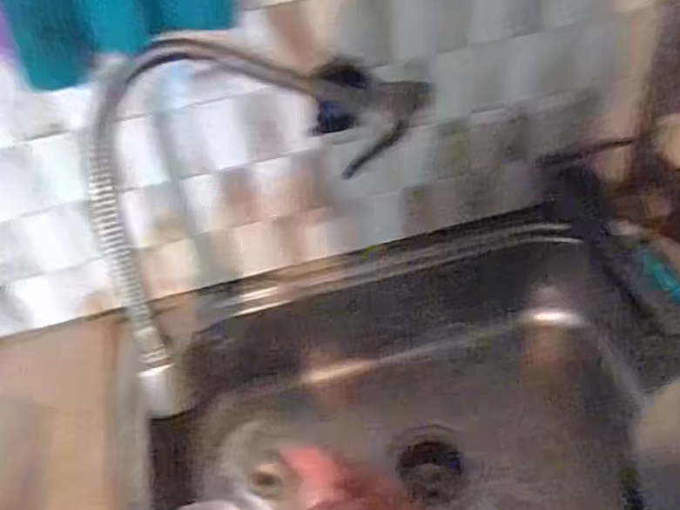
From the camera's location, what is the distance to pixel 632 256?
0.728 m

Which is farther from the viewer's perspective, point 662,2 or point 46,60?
point 662,2

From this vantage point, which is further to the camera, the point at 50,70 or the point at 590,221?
the point at 590,221

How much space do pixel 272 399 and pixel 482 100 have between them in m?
0.417

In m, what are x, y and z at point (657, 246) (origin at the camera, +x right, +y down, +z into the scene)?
(0.337, -0.009, 0.703)

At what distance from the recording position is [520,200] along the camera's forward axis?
0.757m

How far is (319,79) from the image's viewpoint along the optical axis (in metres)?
0.608

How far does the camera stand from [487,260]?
79.6cm

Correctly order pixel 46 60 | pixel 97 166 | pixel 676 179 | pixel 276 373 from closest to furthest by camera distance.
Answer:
pixel 97 166
pixel 46 60
pixel 676 179
pixel 276 373

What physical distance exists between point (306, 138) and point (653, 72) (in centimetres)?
36.6

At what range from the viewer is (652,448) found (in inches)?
19.55

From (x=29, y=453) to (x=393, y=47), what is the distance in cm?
51.0

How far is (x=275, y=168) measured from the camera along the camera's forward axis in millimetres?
656

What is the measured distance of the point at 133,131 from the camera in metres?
0.570

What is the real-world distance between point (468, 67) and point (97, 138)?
0.357m

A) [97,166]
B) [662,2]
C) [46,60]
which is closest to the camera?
[97,166]

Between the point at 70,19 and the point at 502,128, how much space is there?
426 millimetres

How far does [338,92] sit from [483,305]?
1.105ft

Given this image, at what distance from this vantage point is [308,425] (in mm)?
806

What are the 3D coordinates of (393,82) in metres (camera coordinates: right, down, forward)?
(0.050, -0.162, 0.623)

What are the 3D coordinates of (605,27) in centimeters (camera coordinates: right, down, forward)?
(25.0, -21.4, 62.6)

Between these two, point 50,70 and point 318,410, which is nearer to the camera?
point 50,70

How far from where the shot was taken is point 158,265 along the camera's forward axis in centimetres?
74.7
